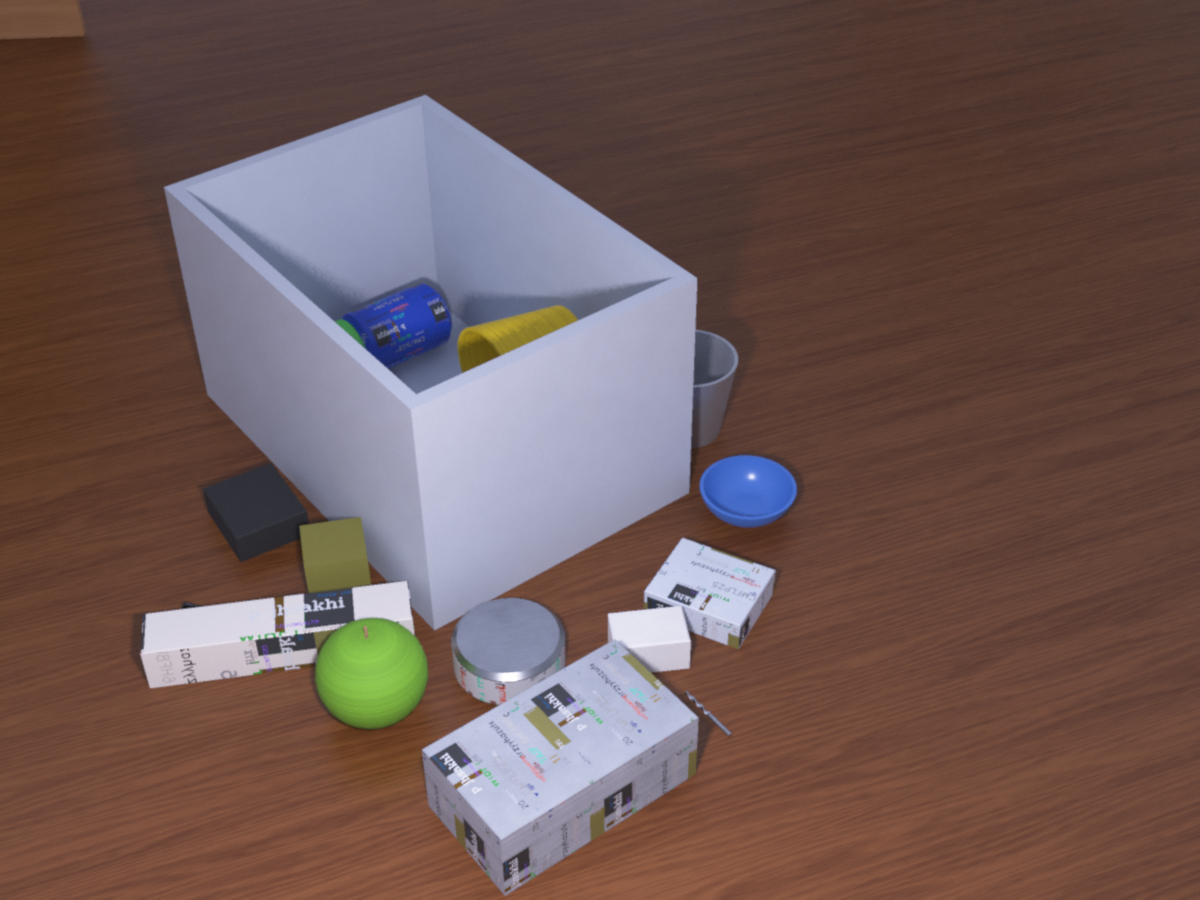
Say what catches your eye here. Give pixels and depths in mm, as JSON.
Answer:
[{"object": "box", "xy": [712, 591], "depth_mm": 1242}, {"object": "block", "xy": [335, 555], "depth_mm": 1244}]

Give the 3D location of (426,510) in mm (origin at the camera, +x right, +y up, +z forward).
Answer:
(-127, -44, 1171)

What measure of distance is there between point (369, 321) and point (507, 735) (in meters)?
0.506

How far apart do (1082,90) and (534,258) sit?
0.866 meters

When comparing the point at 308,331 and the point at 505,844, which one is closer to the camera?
the point at 505,844

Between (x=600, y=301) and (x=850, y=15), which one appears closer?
(x=600, y=301)

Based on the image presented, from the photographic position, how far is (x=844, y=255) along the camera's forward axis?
1.650m

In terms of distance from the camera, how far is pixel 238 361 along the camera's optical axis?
4.487 feet

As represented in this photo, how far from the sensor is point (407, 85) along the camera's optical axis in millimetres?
1943

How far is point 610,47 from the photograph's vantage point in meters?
2.017

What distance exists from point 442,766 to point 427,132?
63.7 cm

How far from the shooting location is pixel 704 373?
1.434 meters

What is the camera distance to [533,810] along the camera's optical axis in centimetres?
104.0

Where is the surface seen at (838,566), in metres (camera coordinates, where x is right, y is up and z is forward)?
(0.194, -0.095, 1.300)

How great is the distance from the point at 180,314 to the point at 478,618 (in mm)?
554

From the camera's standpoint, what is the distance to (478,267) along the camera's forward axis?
1.487 m

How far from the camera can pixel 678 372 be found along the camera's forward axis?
4.183ft

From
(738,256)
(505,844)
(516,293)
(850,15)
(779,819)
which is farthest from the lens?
(850,15)
